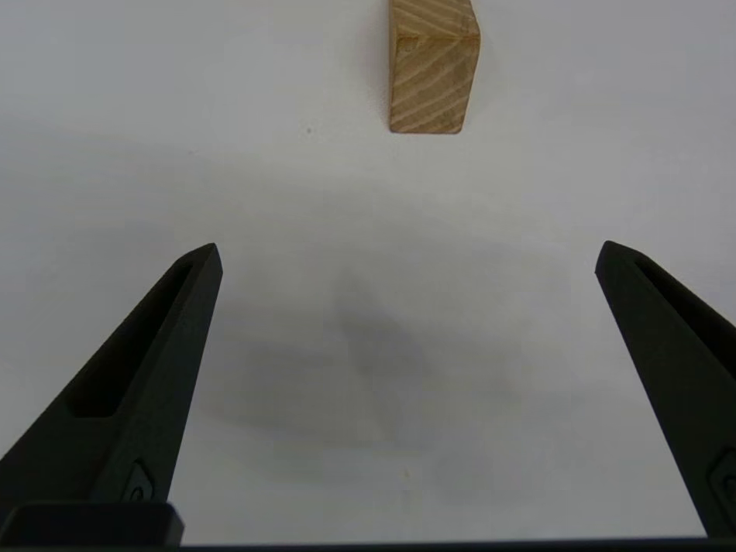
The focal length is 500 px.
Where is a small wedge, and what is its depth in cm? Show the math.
Position in the image: (431, 65)
Endpoints: (389, 64), (477, 64)
Span in pixels = 477 - 389 = 88 px
True span ≈ 2.6 cm
Depth = focal length · true span / span in pixels = 500 · 2.6 / 88 = 14.8 cm
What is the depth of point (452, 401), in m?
0.19
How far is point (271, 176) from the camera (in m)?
0.17
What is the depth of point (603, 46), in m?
0.17
